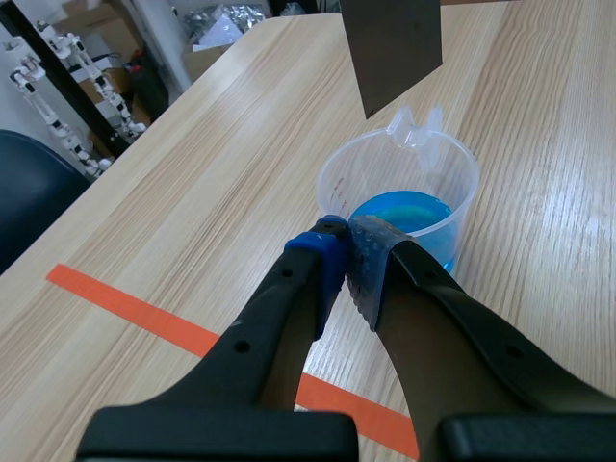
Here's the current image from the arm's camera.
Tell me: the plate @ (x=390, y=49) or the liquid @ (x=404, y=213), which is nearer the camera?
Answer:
The plate
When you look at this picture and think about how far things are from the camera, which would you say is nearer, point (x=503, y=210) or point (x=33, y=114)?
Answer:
Point (x=503, y=210)
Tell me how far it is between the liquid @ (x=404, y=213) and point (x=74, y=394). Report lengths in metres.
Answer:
0.28 m
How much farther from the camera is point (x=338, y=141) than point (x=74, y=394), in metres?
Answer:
0.11 m
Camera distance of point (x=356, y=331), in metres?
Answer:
0.26 m
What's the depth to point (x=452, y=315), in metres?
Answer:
0.08 m
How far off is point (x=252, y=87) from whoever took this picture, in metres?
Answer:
0.52 m
